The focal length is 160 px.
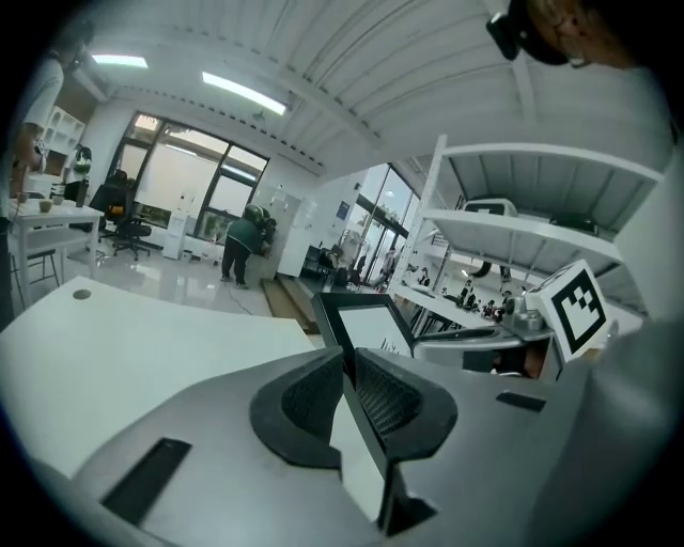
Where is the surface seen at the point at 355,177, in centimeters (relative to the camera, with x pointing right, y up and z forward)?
(33.2, 267.6, 428.6)

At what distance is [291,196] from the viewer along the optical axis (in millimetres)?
3134

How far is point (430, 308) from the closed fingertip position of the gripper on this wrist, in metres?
0.686

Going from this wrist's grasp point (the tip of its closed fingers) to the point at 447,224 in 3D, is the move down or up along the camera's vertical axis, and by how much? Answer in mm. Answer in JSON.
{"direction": "up", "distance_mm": 309}

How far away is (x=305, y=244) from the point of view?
3.569m

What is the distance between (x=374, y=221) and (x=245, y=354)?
18.395 ft

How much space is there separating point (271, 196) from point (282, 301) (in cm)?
211.1

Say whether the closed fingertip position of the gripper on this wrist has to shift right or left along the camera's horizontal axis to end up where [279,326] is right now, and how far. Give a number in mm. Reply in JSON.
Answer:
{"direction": "left", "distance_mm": 239}

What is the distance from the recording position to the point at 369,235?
544.1 cm

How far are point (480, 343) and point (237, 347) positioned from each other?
486 millimetres

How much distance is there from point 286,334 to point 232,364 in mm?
223

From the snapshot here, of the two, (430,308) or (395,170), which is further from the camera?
(395,170)

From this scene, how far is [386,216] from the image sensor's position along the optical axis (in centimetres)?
568.6

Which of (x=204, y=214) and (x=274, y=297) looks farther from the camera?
(x=204, y=214)

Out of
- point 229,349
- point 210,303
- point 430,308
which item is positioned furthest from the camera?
point 210,303

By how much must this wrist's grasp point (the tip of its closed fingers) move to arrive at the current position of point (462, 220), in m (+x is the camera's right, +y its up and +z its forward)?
(0.541, 0.285, 0.524)

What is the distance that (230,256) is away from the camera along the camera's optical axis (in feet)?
7.856

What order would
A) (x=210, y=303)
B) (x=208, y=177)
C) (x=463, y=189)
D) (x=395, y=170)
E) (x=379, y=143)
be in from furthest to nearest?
(x=395, y=170), (x=208, y=177), (x=379, y=143), (x=210, y=303), (x=463, y=189)

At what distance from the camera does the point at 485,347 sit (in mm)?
100

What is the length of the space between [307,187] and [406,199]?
4.351 m

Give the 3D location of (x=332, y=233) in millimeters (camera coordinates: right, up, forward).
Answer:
(-302, 1025, 4393)

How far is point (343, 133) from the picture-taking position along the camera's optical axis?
2201 millimetres

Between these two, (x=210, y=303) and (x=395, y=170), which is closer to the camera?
(x=210, y=303)

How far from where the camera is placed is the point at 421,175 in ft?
17.336

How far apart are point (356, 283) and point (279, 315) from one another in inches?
132.30

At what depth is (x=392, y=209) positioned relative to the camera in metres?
5.822

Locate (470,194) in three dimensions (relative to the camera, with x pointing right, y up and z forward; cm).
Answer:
(100.6, 59.9, 101.8)
